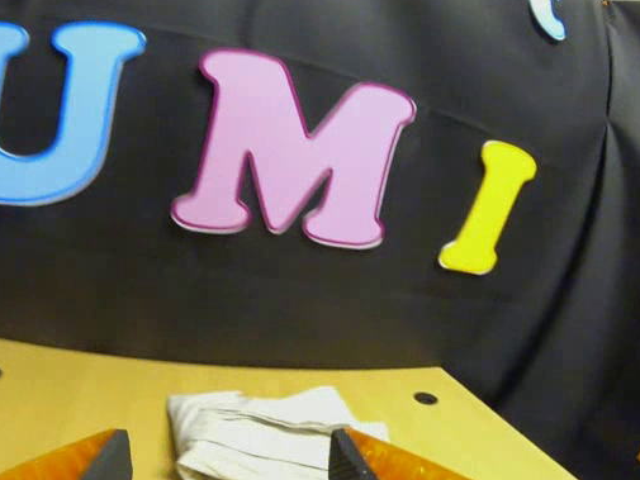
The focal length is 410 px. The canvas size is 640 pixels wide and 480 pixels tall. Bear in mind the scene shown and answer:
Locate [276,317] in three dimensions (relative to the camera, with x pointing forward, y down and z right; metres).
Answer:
(0.706, 0.156, -0.074)

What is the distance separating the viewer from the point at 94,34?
1.419ft

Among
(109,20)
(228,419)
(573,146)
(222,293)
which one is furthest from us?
(573,146)

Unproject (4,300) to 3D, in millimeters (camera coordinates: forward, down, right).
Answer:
(536, 117, -536)

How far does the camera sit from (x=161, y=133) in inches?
20.55

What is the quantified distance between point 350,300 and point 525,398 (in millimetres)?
694

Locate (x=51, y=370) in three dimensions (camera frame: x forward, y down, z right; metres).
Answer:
(0.553, 0.259, -0.454)

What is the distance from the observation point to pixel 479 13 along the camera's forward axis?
616 mm

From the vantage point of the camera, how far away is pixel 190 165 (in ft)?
1.81

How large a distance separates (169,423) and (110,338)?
0.720ft

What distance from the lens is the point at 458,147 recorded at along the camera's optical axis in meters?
0.69

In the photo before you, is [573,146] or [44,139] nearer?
[44,139]

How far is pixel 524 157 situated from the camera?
2.465 feet

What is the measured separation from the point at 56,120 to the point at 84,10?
19.3 centimetres

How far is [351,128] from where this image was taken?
611mm

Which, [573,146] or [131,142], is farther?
[573,146]

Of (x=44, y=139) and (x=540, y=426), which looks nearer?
(x=44, y=139)

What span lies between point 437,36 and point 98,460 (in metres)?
0.76

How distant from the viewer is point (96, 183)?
1.681 feet

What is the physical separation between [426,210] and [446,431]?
1.532 feet

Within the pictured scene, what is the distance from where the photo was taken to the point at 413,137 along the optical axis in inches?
25.82

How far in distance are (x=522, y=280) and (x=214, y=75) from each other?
81.5 cm

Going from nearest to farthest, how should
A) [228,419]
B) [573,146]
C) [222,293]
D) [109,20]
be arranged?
1. [109,20]
2. [228,419]
3. [222,293]
4. [573,146]
